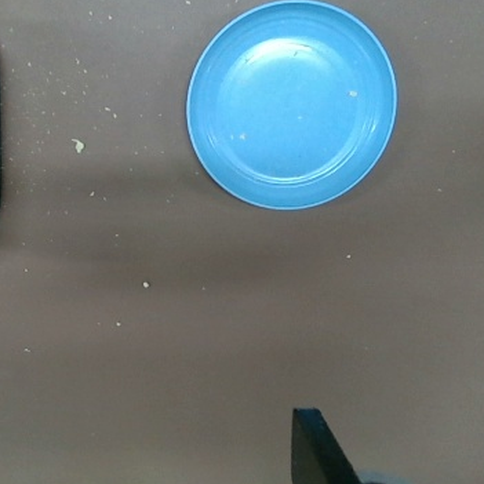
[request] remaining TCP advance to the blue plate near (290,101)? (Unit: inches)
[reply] 14.7
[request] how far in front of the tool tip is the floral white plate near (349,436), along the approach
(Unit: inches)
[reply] not in view
